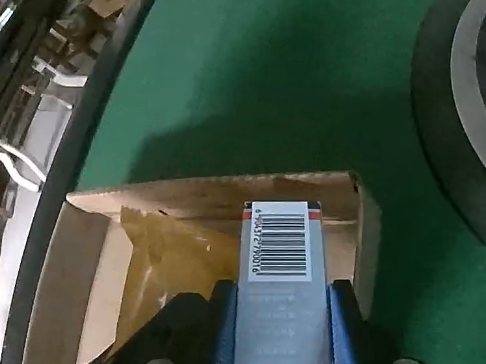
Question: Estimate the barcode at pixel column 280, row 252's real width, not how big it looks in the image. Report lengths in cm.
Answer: about 1.8 cm

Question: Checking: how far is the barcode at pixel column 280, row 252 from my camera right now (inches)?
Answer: about 4.8 in

